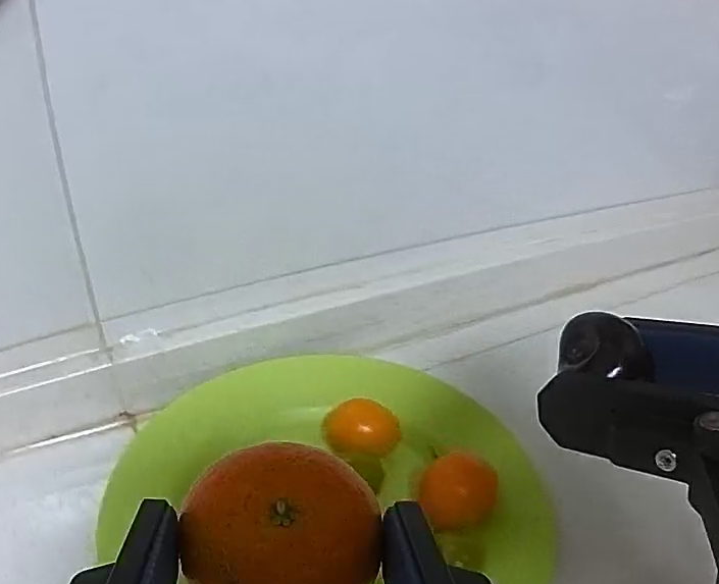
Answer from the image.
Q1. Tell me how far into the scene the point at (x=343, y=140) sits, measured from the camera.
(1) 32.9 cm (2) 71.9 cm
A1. 1

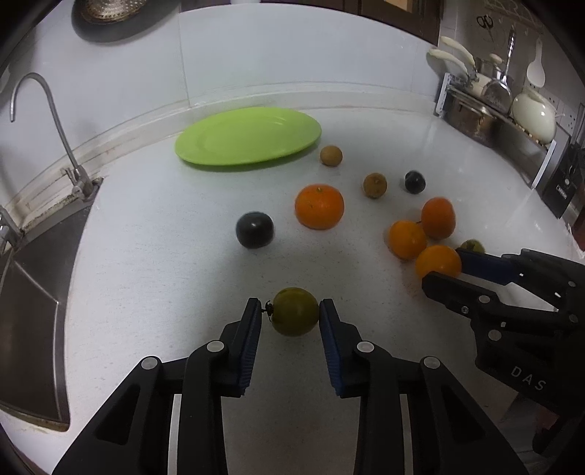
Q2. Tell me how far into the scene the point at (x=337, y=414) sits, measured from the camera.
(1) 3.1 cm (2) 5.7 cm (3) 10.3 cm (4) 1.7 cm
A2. 3

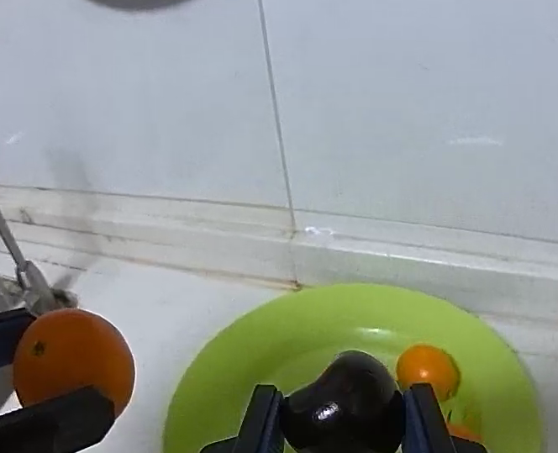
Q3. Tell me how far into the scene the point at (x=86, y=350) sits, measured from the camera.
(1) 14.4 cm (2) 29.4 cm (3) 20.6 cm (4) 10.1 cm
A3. 1

